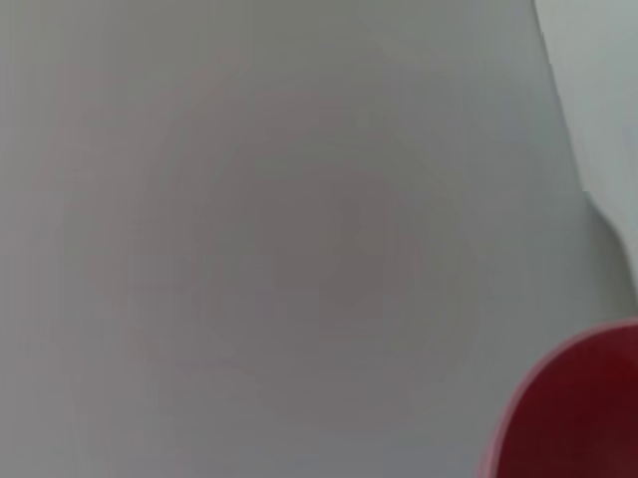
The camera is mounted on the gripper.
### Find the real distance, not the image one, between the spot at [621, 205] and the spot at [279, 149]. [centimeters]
24.1 centimetres

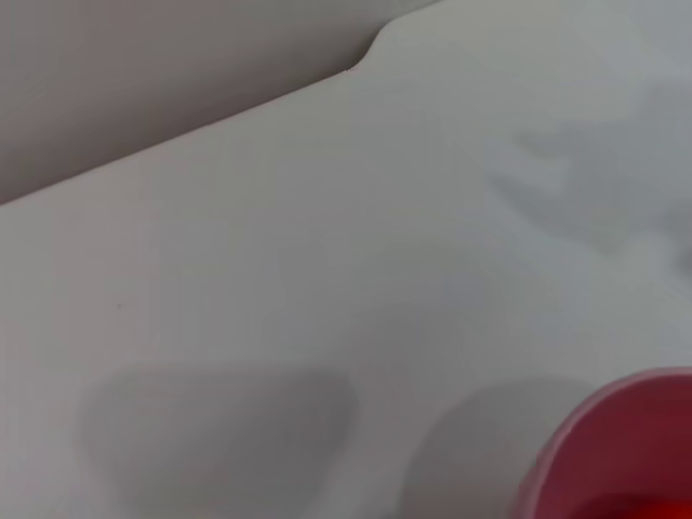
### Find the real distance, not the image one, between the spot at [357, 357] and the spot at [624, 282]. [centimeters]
13.3 centimetres

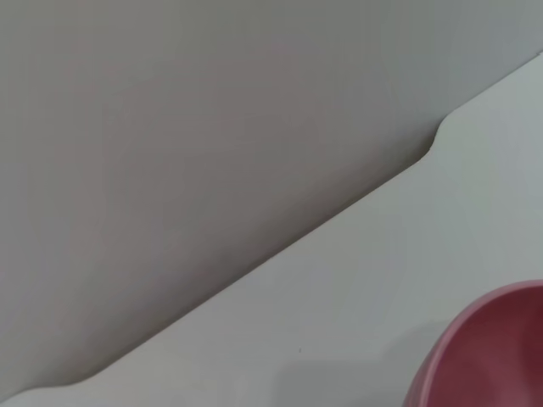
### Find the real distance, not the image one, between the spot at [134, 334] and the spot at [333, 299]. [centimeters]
15.5 centimetres

